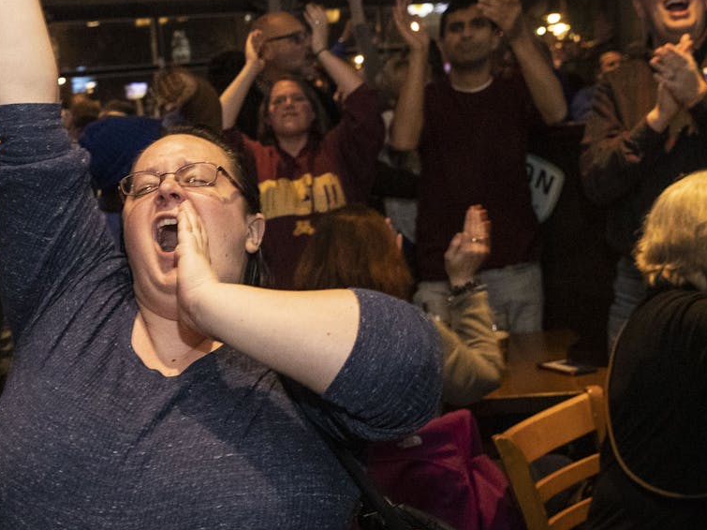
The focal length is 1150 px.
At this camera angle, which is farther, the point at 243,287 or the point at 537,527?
the point at 537,527

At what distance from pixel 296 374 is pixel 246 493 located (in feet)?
0.54

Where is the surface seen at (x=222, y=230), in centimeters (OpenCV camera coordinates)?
(-18, -5, 159)

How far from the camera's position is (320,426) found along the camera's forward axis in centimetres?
147

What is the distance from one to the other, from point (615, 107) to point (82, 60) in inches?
282

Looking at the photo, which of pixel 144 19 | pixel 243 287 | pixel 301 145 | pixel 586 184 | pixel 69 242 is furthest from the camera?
pixel 144 19

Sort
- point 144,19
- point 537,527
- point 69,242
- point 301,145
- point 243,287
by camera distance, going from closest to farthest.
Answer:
point 243,287 → point 69,242 → point 537,527 → point 301,145 → point 144,19

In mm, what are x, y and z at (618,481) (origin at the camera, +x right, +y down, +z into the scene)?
(574, 472, 2577)

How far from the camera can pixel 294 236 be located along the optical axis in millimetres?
3929

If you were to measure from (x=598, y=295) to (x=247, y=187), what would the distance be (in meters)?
3.20

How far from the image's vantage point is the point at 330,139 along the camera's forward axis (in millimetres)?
4167

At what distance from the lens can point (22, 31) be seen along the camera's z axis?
155 centimetres

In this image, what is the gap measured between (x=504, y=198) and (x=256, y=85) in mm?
1213

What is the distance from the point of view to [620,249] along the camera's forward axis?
3596 millimetres

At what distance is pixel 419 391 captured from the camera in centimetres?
140

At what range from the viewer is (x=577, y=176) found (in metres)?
4.73

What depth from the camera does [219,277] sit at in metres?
1.60

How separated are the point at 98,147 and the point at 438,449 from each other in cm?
136

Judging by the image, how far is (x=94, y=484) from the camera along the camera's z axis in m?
1.41

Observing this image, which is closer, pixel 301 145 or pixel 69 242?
pixel 69 242

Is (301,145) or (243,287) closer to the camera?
(243,287)

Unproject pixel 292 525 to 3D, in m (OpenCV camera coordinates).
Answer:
(-0.07, 0.32, 1.39)

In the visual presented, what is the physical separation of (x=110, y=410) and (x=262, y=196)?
259 cm
